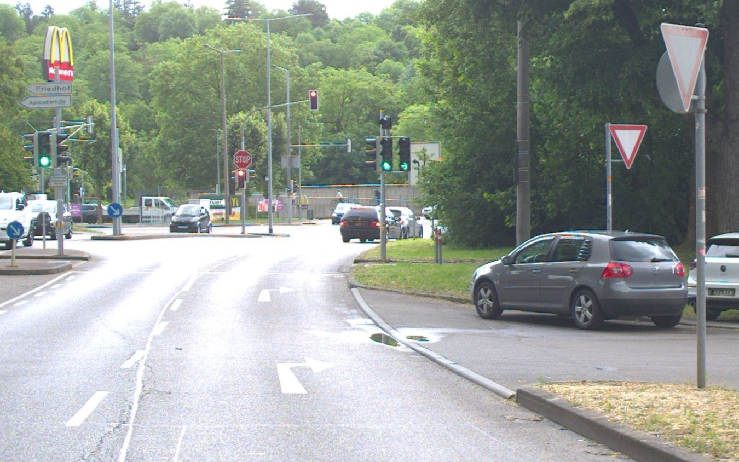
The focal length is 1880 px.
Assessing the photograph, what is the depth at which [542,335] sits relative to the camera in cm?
2717

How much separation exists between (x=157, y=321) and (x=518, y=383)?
11.1 metres

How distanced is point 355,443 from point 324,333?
44.3 feet

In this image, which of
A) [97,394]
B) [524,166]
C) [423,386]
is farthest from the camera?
[524,166]

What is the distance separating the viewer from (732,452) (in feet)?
39.9

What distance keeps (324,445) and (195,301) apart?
65.3 ft

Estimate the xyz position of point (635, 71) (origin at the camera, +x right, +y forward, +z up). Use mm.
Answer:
(5209, 36629, 3102)

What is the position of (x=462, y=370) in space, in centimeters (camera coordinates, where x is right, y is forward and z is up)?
(106, 2149, -159)

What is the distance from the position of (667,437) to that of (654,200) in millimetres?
44639

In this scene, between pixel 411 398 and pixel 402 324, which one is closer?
pixel 411 398

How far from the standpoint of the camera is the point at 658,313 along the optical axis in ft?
91.5

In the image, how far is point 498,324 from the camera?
28858 mm

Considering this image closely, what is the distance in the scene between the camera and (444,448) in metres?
13.8

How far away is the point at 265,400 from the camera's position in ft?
57.3

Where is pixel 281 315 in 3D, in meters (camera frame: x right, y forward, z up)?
(-1.46, 31.11, -1.39)

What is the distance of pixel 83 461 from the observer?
41.7 feet

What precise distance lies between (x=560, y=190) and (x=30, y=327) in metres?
31.1

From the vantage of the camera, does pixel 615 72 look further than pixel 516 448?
Yes

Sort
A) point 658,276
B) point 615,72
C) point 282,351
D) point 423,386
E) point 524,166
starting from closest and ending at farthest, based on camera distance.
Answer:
point 423,386 → point 282,351 → point 658,276 → point 615,72 → point 524,166

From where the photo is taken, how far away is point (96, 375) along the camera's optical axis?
19.5m

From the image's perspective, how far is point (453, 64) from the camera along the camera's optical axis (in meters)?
56.5

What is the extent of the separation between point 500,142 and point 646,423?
45.2 m

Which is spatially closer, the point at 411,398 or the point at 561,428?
the point at 561,428
